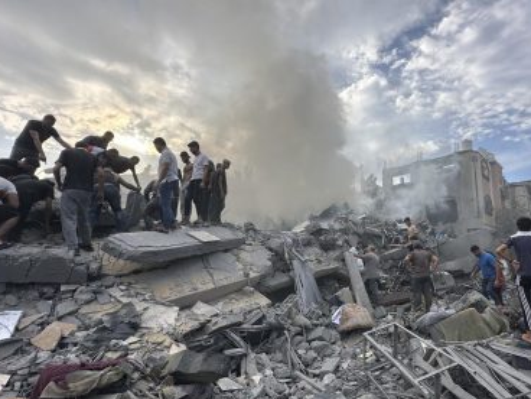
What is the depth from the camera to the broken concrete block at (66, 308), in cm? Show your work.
Edges: (54, 314), (78, 304)
True span parallel to the image plane ≈ 32.6 cm
Apparent span = √((78 − 54)² + (314 − 304)²) = 26 px
Focal length ≈ 390 px
Distance = focal length × true span / apparent span = 390 × 32.6 / 26 = 489.0 cm
